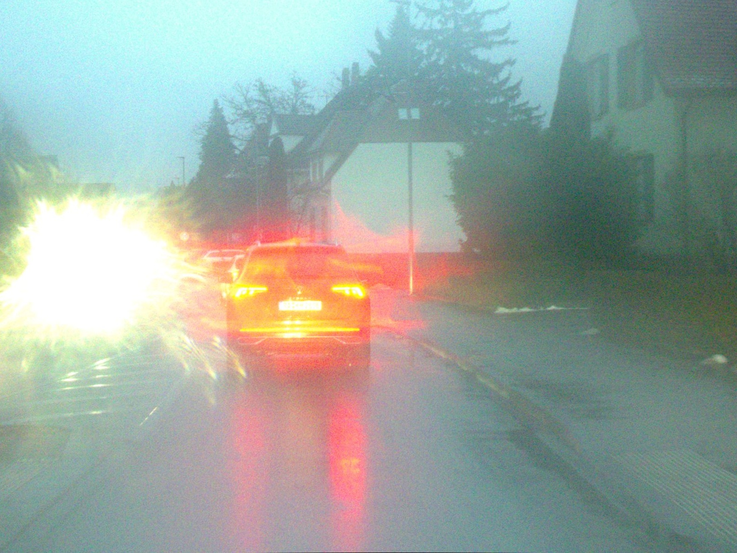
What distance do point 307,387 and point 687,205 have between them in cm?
1976

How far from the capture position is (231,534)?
851 centimetres

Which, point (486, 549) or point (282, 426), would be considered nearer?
point (486, 549)

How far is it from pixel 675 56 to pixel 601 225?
551 cm

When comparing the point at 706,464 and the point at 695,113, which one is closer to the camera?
the point at 706,464

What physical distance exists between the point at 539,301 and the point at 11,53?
24.1m

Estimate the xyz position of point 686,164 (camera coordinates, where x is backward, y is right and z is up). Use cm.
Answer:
(-3653, 737, 259)

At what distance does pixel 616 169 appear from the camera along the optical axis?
33754 millimetres

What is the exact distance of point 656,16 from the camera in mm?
37729

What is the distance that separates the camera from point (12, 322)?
39.1 ft

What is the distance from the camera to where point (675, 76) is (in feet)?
119

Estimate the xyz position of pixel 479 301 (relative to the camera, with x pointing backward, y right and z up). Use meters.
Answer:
(-37.71, 2.66, -0.59)

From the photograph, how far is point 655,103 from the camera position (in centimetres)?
3847

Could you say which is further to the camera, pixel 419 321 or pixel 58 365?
pixel 419 321

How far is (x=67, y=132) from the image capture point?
1197 cm

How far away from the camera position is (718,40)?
1472 inches

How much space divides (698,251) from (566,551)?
88.9 ft

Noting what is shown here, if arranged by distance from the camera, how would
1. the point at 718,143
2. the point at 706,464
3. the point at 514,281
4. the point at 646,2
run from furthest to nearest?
the point at 646,2 → the point at 718,143 → the point at 514,281 → the point at 706,464

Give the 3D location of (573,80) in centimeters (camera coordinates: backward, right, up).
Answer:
(-4081, 530, 505)

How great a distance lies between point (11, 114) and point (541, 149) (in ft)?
77.0

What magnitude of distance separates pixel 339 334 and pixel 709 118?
65.4 ft

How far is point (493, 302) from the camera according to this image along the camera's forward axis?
118ft

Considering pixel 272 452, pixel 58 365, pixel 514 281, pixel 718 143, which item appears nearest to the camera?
pixel 58 365
